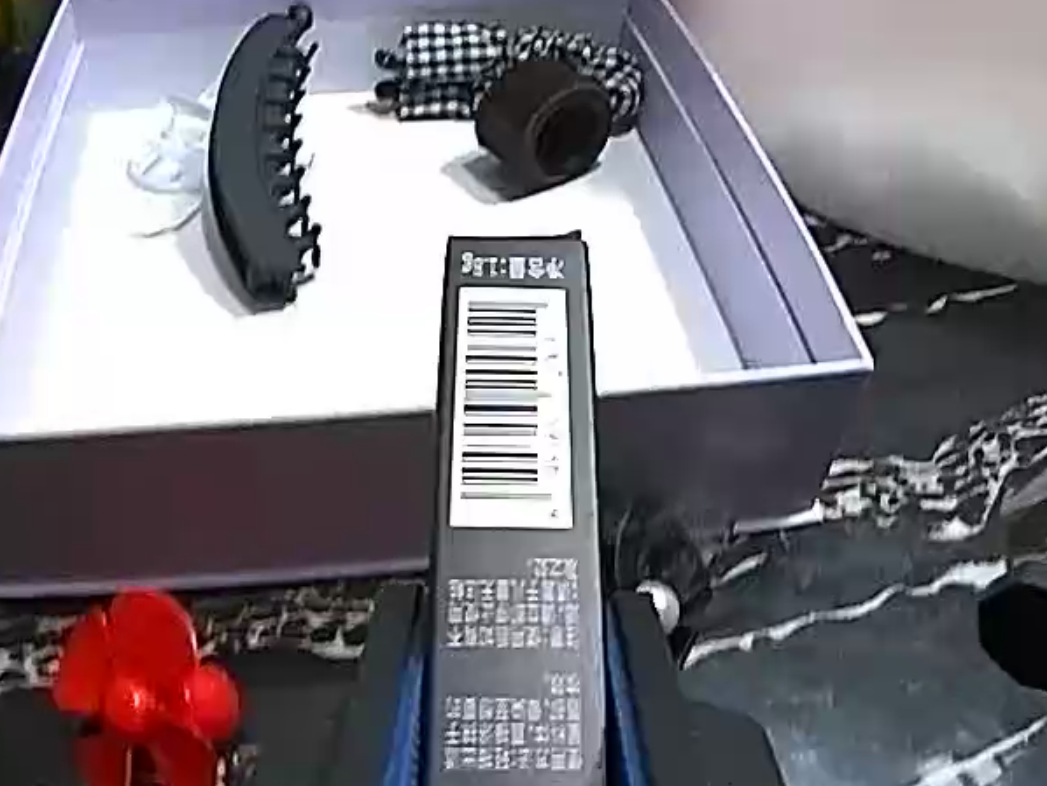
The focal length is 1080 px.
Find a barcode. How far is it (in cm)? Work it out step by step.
Location: (510, 408)
Endpoints: (452, 409), (568, 409)
Size in pixels = 568 - 452 = 116 px
Physical size ≈ 1.3 cm
Distance from the camera = focal length · physical size / size in pixels = 1080 · 1.3 / 116 = 12.1 cm
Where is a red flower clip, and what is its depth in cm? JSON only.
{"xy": [144, 701], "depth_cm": 20.5}
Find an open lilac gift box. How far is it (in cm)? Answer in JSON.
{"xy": [372, 491], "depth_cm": 24.4}
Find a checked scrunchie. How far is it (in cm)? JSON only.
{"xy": [459, 70], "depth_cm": 39.2}
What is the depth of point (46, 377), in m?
0.30
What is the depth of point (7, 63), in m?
0.44
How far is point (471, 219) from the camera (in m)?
0.36
